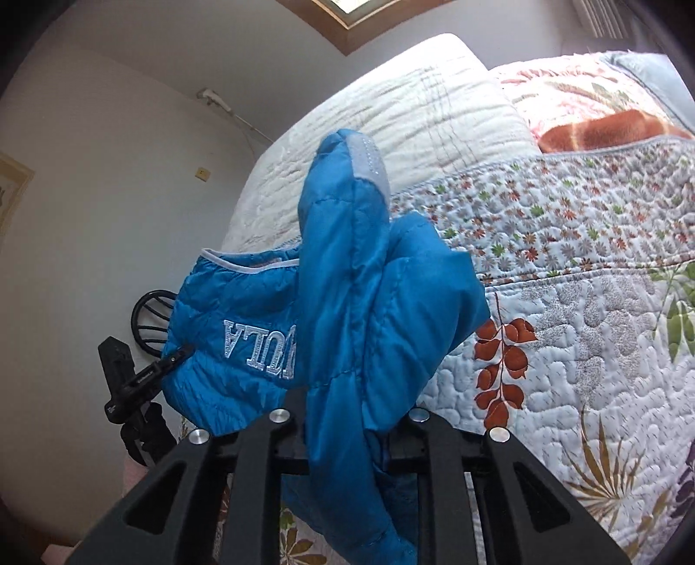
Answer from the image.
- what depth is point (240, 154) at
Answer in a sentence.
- Point (240, 154) appears at a camera distance of 162.7 cm.
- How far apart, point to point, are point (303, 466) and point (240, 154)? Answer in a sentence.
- As the crow flies, point (303, 466) to point (240, 154) is 204.2 cm.
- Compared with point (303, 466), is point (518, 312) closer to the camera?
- no
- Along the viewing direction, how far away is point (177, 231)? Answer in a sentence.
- Measured from the camera, point (177, 231) is 125.8 cm away.
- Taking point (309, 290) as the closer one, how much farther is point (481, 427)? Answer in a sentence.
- Relative to the camera, point (481, 427) is deeper than point (309, 290) by 9.6 cm.
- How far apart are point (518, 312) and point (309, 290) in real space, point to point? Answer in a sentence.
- The straight-line distance between point (518, 312) and point (309, 290) is 19.1 cm.
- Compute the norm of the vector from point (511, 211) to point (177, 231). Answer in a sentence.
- Measured in 3D, the distance from point (511, 211) to point (177, 231) is 155.7 cm.
